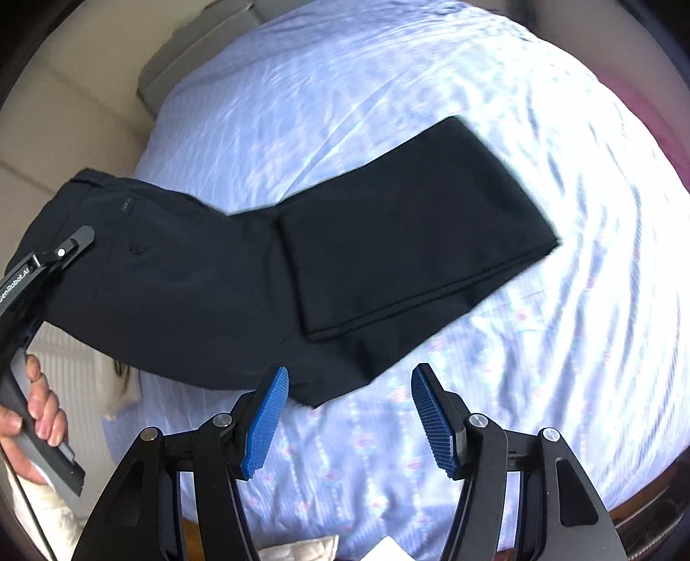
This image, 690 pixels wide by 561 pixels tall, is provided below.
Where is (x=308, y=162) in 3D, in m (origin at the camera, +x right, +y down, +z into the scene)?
(-0.065, -0.214, 0.385)

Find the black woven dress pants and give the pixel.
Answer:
(241,276)

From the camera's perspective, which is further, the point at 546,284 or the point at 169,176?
the point at 169,176

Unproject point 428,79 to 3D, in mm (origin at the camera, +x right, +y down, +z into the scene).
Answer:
(143, -393, 349)

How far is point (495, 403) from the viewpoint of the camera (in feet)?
0.744

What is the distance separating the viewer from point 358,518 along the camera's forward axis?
247mm

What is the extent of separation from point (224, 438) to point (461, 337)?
24.7cm

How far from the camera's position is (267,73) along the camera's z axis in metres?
0.569

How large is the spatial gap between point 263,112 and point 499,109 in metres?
0.493

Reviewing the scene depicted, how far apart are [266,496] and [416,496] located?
0.707ft

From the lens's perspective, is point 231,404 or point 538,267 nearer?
point 538,267

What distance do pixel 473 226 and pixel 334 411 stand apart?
10.39 inches

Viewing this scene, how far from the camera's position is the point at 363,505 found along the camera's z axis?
0.249m

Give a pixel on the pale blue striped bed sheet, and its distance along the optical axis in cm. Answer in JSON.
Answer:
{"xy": [538, 346], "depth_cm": 22.1}

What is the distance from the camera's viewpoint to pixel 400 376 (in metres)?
0.271

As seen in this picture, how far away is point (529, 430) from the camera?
0.666 feet

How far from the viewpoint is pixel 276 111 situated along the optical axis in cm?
46.8

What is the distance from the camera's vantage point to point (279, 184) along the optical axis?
394 millimetres
